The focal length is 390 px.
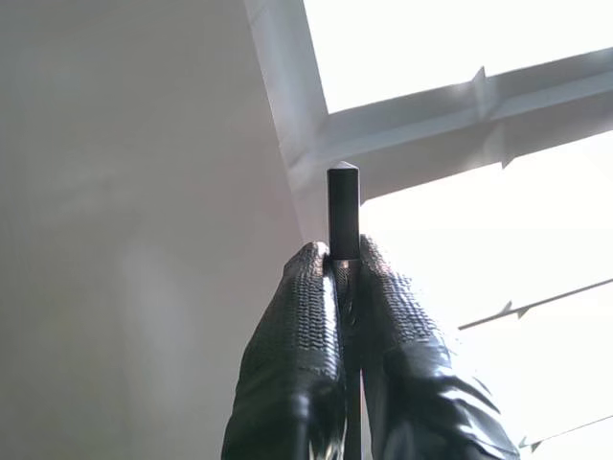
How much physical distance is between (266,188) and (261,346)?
23.3 centimetres

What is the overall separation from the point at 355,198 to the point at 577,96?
46.5 cm

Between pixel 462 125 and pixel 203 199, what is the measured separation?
0.903 feet

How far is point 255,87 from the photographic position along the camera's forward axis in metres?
0.271

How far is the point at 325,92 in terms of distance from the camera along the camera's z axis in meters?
0.374

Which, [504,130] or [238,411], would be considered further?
[504,130]

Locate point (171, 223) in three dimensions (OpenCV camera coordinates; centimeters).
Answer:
(-9.8, -0.1, 28.6)

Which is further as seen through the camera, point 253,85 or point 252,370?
point 253,85

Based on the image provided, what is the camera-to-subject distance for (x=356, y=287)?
0.088 meters

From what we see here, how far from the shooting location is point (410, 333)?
62mm

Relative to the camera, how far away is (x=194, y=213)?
0.286 meters

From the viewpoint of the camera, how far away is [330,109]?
1.226 feet

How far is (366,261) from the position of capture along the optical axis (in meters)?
0.084

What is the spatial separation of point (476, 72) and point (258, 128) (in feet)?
0.848

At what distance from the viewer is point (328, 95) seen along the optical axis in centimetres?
37.4

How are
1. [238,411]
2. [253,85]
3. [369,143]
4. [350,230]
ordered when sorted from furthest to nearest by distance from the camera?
[369,143]
[253,85]
[350,230]
[238,411]

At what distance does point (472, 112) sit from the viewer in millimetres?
403

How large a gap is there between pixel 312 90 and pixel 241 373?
33.9 centimetres

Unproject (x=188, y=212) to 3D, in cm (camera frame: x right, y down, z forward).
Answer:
(-8.6, -0.9, 28.5)

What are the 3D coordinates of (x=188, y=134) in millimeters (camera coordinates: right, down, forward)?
(-82, -63, 272)

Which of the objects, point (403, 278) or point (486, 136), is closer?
point (403, 278)

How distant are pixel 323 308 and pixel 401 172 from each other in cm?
35.5

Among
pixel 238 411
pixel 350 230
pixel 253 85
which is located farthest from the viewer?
pixel 253 85
